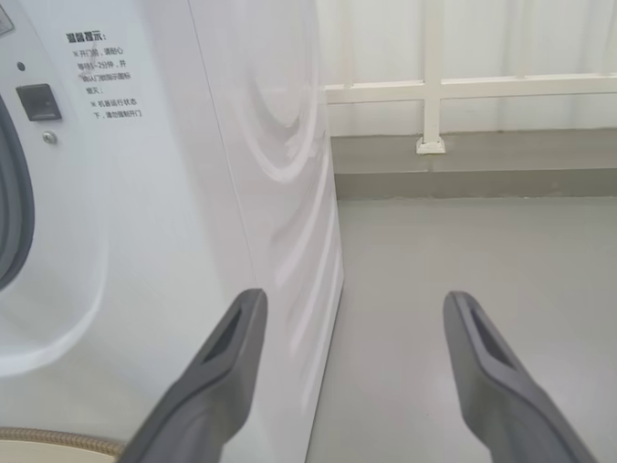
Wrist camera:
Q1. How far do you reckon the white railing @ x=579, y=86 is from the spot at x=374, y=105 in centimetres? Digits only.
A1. 44.9

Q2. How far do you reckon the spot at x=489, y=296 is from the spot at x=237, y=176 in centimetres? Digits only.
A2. 54.4

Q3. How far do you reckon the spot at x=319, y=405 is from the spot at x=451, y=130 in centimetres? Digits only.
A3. 78.7

